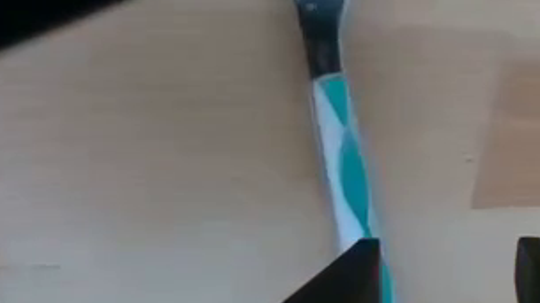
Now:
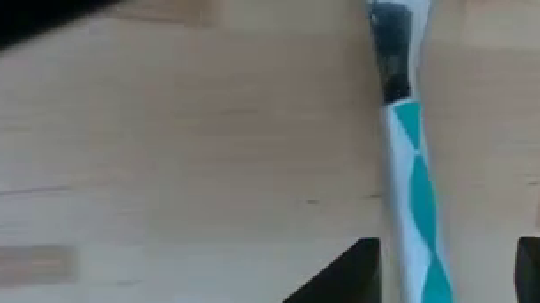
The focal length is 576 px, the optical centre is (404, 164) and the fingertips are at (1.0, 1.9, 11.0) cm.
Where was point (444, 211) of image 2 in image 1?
[377, 190]
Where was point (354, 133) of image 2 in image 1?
[279, 112]
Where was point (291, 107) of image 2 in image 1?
[212, 84]
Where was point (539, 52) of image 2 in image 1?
[470, 31]
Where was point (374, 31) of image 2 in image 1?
[297, 6]
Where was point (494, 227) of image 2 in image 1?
[431, 207]
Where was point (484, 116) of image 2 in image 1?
[415, 94]
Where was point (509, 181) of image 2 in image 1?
[444, 159]
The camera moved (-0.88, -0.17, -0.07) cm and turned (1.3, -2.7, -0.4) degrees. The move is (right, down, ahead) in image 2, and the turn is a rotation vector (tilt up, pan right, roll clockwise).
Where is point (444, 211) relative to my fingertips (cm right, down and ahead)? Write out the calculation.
Same point in image 1: (377, 190)
Lens distortion: small
With the camera's turn undone = (377, 190) rotated by (-1.3, 2.7, 0.4) degrees = (404, 203)
Shift in x = 404 - 444 = -40 px
Pixels from centre = 404 - 404 = 0 px
Depth = (focal length * move right - pixels from centre * move ahead) / shift = (576 * (-0.88) - 0 * (-0.07)) / (-40) = (-506.88 - 0) / (-40) = -506.88 / (-40) = 12.7 cm
Right of the camera = (x - centre x) * depth / focal length = (444 - 404) * 12.7 / 576 = 0.9 cm
Down from the camera = (y - centre y) * depth / focal length = (211 - 164) * 12.7 / 576 = 1.0 cm
Offset = (right, down, depth) - fingertips = (0.9, 1.0, 12.7) - (1.0, 1.9, 11.0) = (-0.1, -0.9, 1.7) cm
If I closed now, would that point be between the fingertips? no
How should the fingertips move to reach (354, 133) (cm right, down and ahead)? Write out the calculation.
Same point in image 1: (279, 112)
Lens distortion: small
With the camera's turn undone = (279, 112) rotated by (-1.3, 2.7, 0.4) degrees = (308, 125)
Shift in x = 308 - 354 = -46 px
Pixels from centre = 308 - 404 = -96 px
Depth = (focal length * move right - pixels from centre * move ahead) / shift = (576 * (-0.88) - (-96) * (-0.07)) / (-46) = (-506.88 - 6.72) / (-46) = -513.6 / (-46) = 11.2 cm
Right of the camera = (x - centre x) * depth / focal length = (354 - 404) * 11.2 / 576 = -1.0 cm
Down from the camera = (y - centre y) * depth / focal length = (133 - 164) * 11.2 / 576 = -0.6 cm
Offset = (right, down, depth) - fingertips = (-1.0, -0.6, 11.2) - (1.0, 1.9, 11.0) = (-2.0, -2.5, 0.2) cm
If I closed now, would that point be between the fingertips? no
